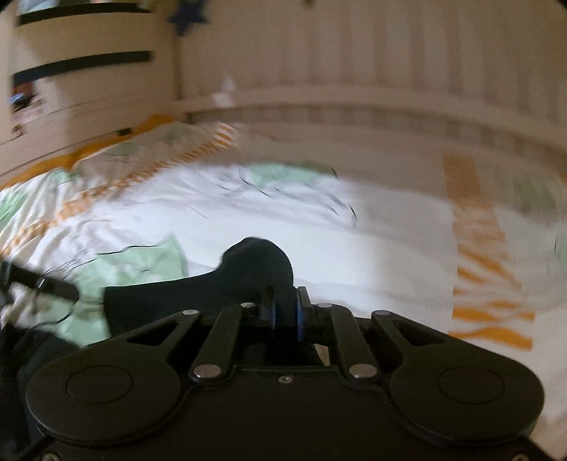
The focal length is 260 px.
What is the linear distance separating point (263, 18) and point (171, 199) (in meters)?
0.86

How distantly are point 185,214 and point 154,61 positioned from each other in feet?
3.56

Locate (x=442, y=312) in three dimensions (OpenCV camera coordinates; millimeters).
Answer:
(155, 78, 225)

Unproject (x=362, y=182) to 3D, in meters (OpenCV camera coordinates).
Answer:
(0.153, -0.106, 0.522)

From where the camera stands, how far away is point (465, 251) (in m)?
0.30

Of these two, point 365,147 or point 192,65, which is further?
point 192,65

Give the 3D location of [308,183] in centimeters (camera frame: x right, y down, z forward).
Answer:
(4.1, -10.3, 52.5)

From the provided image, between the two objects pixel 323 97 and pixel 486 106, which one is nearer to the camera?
pixel 486 106

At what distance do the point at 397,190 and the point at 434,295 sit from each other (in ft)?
0.94

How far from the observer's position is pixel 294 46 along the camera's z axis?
0.82 m

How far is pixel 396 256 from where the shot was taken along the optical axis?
1.016ft

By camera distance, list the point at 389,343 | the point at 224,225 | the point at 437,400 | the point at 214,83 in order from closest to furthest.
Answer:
the point at 437,400 → the point at 389,343 → the point at 224,225 → the point at 214,83

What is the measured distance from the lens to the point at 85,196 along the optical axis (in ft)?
1.89

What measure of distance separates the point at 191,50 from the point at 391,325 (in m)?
1.43

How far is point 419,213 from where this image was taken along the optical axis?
405mm

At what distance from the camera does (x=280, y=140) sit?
886 millimetres

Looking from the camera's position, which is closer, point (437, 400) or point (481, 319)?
point (437, 400)

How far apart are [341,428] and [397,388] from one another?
0.055 feet

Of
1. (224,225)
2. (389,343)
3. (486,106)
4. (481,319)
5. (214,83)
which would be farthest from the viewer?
(214,83)

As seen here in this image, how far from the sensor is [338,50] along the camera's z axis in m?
0.75

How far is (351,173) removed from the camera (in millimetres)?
576

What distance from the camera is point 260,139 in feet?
3.02

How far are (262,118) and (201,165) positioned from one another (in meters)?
0.39
